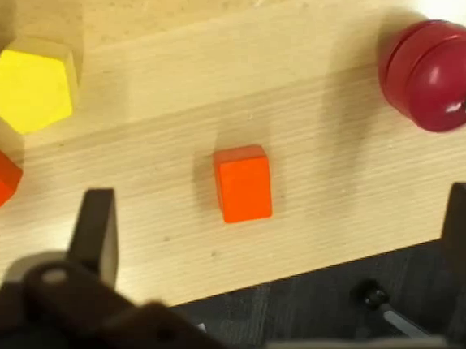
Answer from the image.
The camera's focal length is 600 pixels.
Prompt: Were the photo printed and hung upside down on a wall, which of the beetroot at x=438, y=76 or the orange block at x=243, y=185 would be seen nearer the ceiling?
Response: The orange block

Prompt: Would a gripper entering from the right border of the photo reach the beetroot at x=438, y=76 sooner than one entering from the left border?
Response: Yes

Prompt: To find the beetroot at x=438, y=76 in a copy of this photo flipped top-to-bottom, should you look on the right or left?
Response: Right

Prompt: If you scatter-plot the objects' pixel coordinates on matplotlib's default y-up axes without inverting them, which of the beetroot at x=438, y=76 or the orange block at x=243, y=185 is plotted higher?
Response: The orange block

